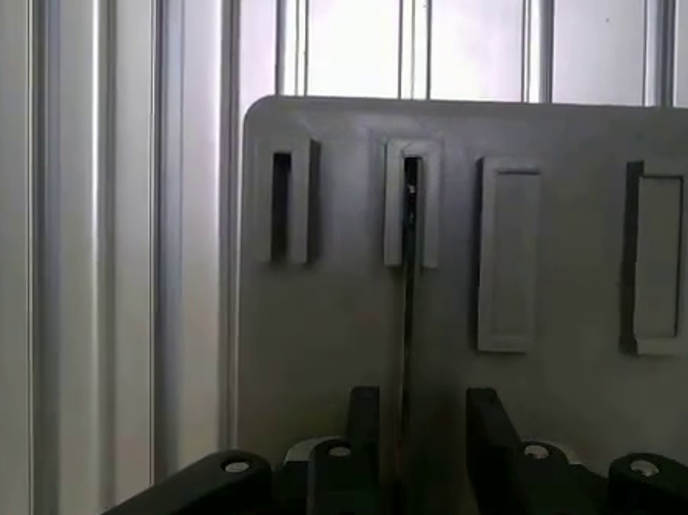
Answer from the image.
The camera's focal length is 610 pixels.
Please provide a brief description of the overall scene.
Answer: A flat gray panel with rounded corners and several raised, slot-like and rectangular frames lies against a ridged, silvery surface. Black gripper fingers with visible screws extend from the bottom edge on either side of a thin, dark vertical strip. Bright light reflects off the ridged surface at the top.
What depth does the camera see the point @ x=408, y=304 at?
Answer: 187 millimetres
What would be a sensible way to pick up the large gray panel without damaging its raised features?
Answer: Grip it by its outer edges.
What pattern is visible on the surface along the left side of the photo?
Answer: The surface has parallel vertical ridges and grooves.
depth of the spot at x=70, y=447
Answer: 207 millimetres
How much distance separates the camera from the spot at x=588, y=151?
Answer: 182 millimetres
